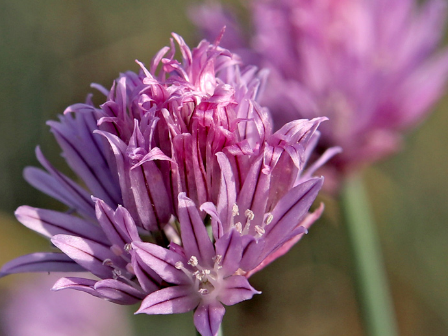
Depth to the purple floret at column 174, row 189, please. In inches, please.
Around 4.3 in
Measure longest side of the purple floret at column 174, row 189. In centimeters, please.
Around 3.3 cm
